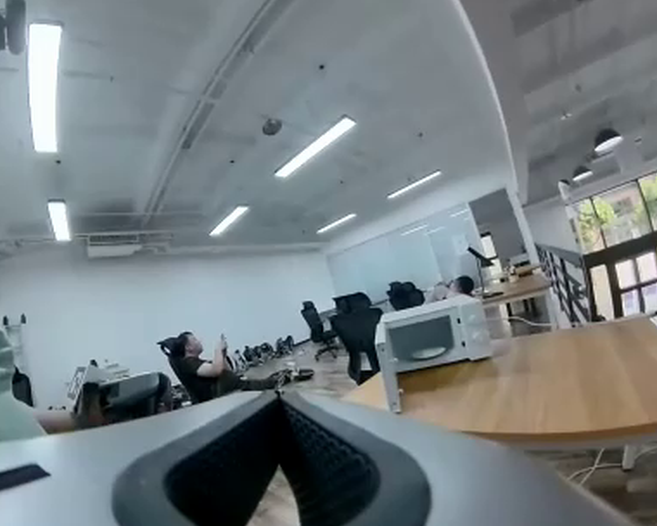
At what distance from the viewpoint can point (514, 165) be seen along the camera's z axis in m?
3.141

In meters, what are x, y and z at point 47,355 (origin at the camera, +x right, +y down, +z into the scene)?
(-4.578, 1.553, 2.693)

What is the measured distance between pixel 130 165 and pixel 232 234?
306.5cm

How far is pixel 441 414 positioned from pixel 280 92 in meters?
3.411

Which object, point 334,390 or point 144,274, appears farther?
point 144,274

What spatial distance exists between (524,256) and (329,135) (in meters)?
5.047

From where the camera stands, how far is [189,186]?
409.4 centimetres

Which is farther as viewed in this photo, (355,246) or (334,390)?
(355,246)

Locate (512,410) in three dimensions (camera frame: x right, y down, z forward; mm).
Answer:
(526, 400, 613)

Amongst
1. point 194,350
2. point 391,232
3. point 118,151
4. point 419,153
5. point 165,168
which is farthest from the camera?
point 391,232

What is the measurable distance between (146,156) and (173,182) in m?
0.729

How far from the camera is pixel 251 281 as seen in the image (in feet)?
19.774

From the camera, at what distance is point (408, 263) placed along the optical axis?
6256 mm

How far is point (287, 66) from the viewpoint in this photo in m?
2.465

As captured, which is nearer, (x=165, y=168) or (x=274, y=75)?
(x=274, y=75)

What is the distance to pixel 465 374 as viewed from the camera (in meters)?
0.956

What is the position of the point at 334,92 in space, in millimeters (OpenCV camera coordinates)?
(138, -2231, 3130)

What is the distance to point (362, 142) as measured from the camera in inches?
182.97

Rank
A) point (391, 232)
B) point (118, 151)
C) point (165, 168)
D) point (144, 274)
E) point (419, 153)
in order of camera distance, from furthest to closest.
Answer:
point (391, 232) > point (419, 153) > point (144, 274) > point (165, 168) > point (118, 151)

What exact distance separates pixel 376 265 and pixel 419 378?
18.717ft

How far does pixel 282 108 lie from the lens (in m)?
3.116

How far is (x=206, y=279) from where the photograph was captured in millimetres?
5257

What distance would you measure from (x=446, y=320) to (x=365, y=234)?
19.331ft
